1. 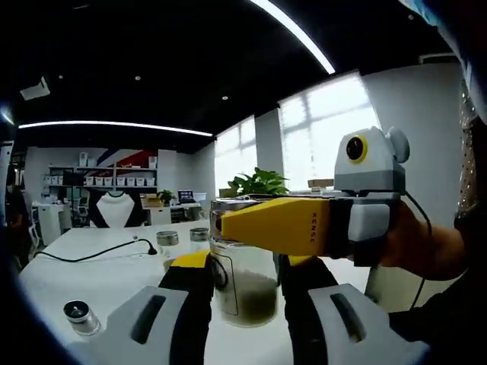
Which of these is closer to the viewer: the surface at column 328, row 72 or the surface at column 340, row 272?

surface at column 340, row 272

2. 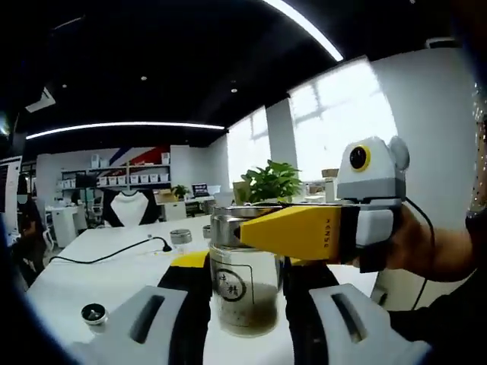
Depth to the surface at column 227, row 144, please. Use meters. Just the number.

4.65

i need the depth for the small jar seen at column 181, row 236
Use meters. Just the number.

0.34

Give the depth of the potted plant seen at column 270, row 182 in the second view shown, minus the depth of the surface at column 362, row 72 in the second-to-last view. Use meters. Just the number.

-0.62

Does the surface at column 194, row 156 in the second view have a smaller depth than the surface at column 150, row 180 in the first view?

No.

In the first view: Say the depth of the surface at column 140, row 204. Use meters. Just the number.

1.04

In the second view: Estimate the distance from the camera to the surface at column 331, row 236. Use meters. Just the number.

0.06

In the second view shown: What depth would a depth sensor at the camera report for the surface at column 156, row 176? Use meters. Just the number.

4.50

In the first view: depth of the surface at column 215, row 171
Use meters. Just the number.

4.60

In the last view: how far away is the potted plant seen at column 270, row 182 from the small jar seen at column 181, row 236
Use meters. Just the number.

0.67

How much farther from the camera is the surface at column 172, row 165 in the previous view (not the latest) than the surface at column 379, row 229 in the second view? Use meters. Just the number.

4.96

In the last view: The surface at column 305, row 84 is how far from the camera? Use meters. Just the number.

2.40

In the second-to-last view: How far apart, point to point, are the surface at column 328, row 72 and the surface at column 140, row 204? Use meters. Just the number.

2.73

